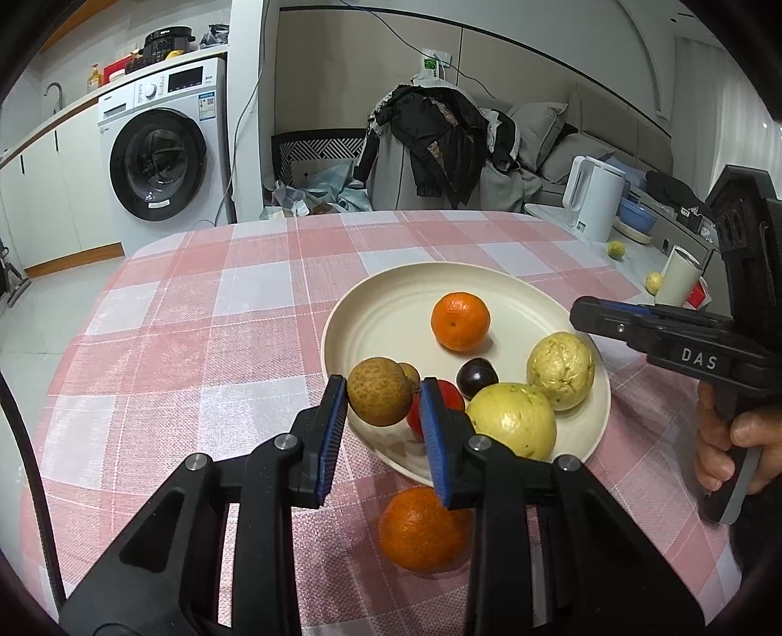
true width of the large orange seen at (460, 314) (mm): 40
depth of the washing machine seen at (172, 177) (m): 0.998
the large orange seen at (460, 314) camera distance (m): 0.191
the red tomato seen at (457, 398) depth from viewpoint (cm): 14.7
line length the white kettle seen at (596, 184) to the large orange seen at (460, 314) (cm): 77.3
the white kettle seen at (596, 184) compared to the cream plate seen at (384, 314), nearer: cream plate
